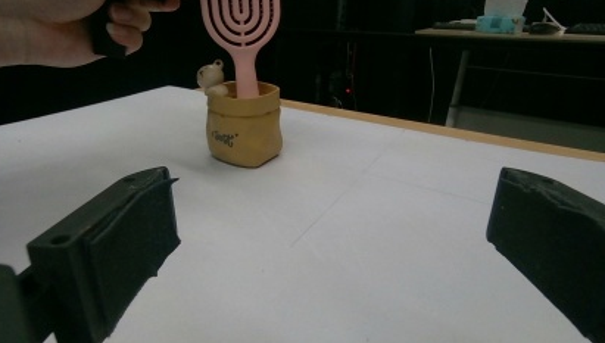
Give me the range from the camera to the point at (64,12).
~9.6 inches
is the point at (474,280) closer than 3 inches to the camera
(Y/N)
N
Distance of the point at (278,36) from the lens?
~52.6 inches
